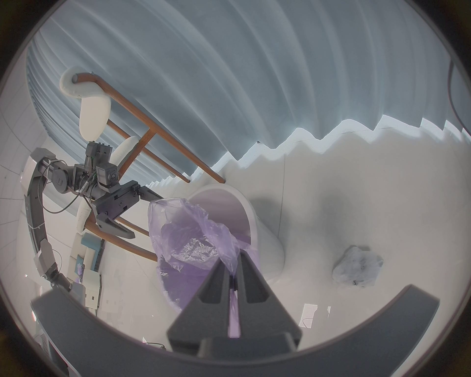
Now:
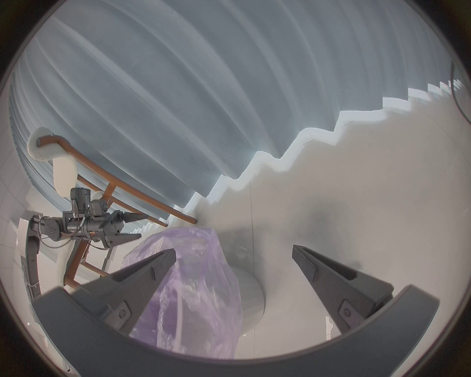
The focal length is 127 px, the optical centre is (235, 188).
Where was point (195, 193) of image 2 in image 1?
[226, 154]
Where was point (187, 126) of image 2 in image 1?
[242, 86]
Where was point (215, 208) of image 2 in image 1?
[244, 172]
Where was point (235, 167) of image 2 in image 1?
[276, 137]
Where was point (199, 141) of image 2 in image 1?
[249, 104]
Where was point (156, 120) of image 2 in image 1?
[206, 74]
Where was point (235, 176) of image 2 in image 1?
[273, 145]
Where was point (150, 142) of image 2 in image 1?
[195, 95]
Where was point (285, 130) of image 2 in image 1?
[331, 115]
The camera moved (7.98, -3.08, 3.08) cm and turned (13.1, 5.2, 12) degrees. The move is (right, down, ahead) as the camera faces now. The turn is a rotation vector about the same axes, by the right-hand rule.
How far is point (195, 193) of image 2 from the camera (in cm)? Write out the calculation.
Same point in image 1: (226, 154)
Lens distortion: small
Without the rotation = (226, 154) rotated by (-13.1, -5.2, -12) degrees = (211, 187)
Disparity in x = 211 - 195 = 16 px
Pixels from centre = 211 - 235 = -24 px
Depth = (focal length × move right - pixels from centre × move ahead) / disparity = (127 × 7.98 - (-24) × 3.08) / 16 = (1013.46 - (-73.92)) / 16 = 1087.38 / 16 = 68.0 cm
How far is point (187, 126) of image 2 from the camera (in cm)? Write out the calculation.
Same point in image 1: (242, 86)
Lens distortion: too large to triangulate
Depth by eye ≈ 34.9 cm
